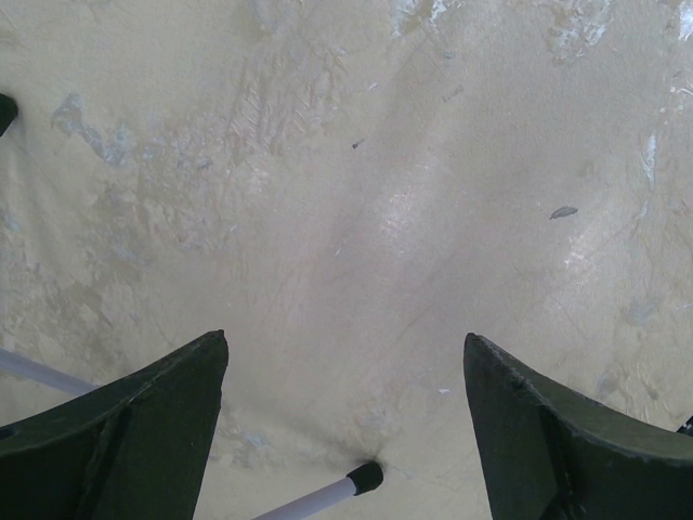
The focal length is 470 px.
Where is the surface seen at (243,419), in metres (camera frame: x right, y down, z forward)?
(-0.085, 0.133, 0.390)

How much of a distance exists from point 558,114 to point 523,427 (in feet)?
0.664

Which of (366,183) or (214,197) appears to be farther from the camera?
(214,197)

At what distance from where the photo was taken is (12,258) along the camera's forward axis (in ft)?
1.270

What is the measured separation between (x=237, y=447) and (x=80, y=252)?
204 millimetres

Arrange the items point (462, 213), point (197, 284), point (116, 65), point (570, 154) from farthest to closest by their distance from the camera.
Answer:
point (197, 284)
point (116, 65)
point (462, 213)
point (570, 154)

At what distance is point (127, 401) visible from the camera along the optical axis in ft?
0.294

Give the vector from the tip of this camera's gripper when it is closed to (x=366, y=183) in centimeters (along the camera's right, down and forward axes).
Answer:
(1.3, -7.2, 13.5)

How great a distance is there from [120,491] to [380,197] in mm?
223

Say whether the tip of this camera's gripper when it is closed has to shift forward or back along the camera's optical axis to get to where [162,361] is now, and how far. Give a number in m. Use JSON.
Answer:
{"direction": "back", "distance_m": 0.032}

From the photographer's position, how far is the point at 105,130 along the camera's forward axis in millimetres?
318

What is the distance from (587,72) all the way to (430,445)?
271mm

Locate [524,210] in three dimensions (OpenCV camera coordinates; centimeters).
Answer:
(10.3, -2.8, 26.4)

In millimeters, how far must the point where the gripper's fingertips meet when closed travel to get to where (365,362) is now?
193

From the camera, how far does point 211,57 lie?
27.9cm

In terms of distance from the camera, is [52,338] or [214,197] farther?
[52,338]

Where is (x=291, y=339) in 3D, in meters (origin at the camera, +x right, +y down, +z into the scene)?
(-0.040, 0.058, 0.344)

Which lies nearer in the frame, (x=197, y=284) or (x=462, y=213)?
(x=462, y=213)

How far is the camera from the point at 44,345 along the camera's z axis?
1.373 ft

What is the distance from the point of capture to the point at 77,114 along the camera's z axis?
319mm

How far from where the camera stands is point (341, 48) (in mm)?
257

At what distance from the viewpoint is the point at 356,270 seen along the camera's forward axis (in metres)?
0.308

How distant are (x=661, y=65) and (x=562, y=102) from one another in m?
0.047

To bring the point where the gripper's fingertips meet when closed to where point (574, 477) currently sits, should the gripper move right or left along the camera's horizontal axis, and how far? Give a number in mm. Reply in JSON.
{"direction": "right", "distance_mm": 35}

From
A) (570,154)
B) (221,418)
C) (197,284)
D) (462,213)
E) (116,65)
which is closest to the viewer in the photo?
(570,154)

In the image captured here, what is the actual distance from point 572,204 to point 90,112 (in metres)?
0.310

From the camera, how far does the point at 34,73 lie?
31.6 centimetres
